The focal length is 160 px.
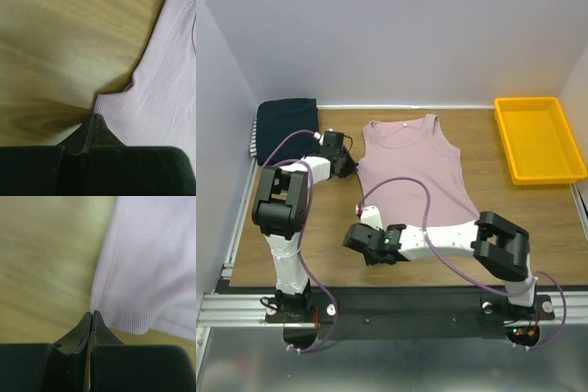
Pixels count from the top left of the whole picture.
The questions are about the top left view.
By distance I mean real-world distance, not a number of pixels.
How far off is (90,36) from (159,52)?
0.077m

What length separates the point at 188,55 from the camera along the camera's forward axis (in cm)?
18.2

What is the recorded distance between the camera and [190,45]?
178 millimetres

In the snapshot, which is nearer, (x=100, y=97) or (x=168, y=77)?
(x=100, y=97)

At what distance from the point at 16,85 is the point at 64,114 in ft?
0.147

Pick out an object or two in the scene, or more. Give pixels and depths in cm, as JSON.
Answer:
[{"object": "ribbed cloth", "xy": [174, 81], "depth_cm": 18.6}]

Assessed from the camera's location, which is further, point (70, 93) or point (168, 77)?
point (168, 77)

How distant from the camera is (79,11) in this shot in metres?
0.121

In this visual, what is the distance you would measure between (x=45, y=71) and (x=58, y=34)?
30 mm

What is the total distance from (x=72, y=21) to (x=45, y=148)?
11.1 centimetres

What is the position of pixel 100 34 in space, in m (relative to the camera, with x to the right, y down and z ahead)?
(0.002, -0.053, 0.133)

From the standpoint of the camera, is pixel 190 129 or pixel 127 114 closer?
pixel 127 114

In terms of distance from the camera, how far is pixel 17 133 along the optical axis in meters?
0.127

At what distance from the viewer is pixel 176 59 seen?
0.177m

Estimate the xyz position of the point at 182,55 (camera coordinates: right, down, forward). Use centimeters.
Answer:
(9.5, -4.9, 17.8)

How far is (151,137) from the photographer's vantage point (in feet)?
0.649

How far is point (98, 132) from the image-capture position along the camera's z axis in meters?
0.097

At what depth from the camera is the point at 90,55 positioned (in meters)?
0.135
